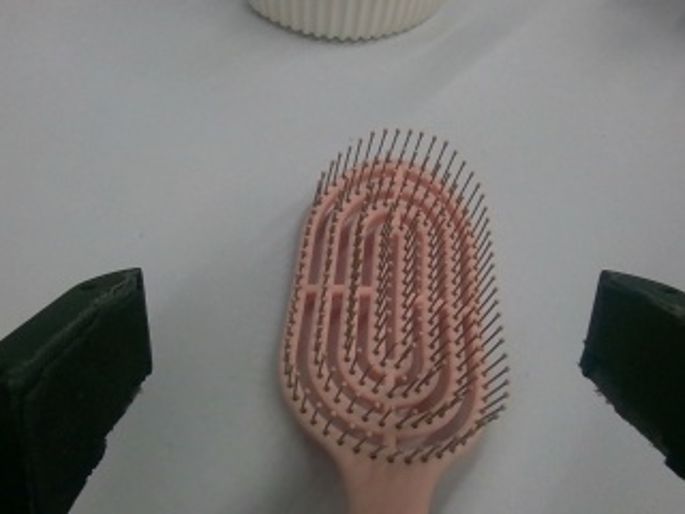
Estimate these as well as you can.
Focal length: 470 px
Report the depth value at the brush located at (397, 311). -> ~16.8 centimeters
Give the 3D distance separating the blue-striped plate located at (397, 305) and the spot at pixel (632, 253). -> No blue-striped plate in view, so I can't say.
